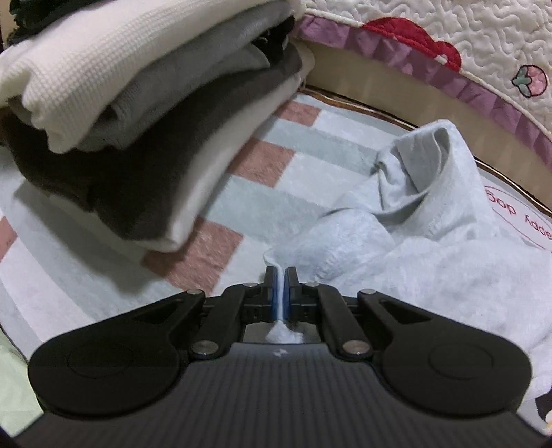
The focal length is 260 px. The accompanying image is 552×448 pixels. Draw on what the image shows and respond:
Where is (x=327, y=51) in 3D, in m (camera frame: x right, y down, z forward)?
(0.085, -0.279, 0.375)

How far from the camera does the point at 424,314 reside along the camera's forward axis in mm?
72

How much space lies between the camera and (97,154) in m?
0.130

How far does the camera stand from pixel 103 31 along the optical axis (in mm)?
71

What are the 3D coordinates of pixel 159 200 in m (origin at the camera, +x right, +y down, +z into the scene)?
(-0.082, -0.009, 0.167)

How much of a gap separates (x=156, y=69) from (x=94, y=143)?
0.186 ft

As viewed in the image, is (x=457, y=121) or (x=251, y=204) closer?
(x=251, y=204)

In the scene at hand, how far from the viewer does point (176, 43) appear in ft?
0.372

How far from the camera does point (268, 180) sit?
0.859 feet

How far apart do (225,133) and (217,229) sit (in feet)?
0.287

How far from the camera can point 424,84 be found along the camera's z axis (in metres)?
0.341

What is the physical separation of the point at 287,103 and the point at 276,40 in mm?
135

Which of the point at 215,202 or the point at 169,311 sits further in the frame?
the point at 215,202

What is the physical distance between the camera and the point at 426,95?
353 millimetres

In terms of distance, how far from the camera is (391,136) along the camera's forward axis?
358 millimetres

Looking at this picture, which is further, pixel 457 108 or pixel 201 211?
pixel 457 108

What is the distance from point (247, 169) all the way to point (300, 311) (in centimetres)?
19.4
